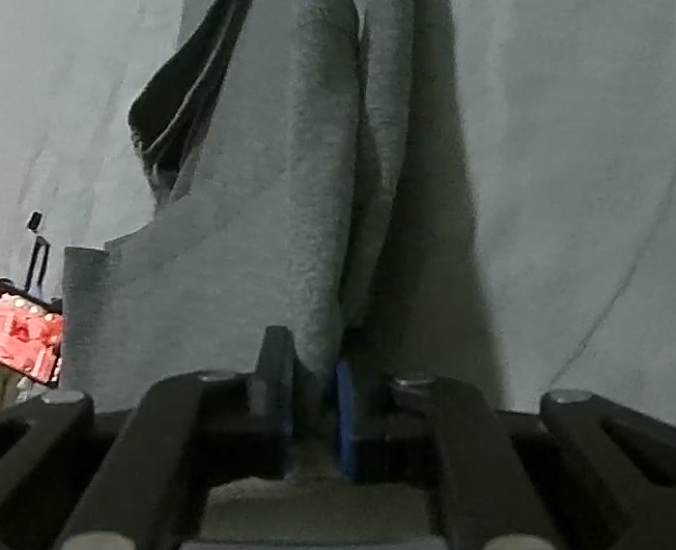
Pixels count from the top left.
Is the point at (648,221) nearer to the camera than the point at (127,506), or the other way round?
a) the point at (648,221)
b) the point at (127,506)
b
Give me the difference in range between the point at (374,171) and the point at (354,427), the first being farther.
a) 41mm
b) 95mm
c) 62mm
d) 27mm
b
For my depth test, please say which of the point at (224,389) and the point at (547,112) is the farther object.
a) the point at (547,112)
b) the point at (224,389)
a
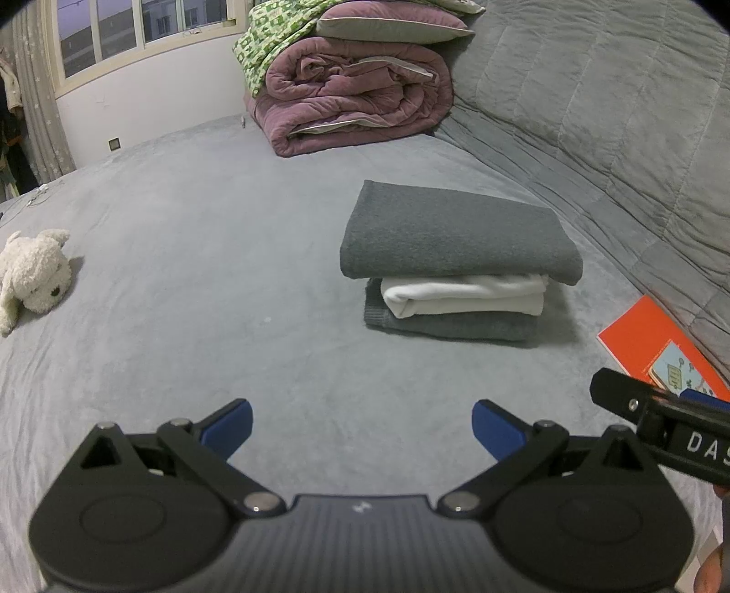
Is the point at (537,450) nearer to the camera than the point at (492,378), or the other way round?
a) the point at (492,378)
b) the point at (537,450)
b
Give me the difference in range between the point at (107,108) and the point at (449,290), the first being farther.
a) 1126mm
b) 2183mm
a
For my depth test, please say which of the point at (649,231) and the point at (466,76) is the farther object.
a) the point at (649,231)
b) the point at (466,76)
b
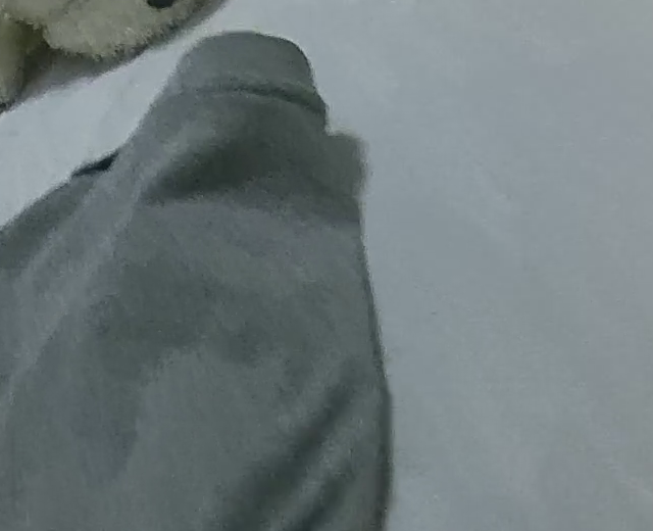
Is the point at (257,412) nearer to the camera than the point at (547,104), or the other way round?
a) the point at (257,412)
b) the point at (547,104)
a
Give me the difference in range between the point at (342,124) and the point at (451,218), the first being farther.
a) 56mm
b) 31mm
a
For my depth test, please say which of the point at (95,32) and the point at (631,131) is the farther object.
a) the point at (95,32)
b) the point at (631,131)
a
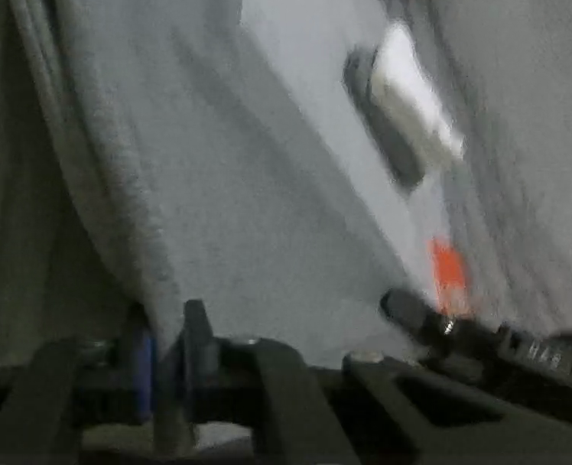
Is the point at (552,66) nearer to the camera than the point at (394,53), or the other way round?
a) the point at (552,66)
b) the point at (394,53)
b
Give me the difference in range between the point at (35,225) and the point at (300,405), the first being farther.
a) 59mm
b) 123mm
b
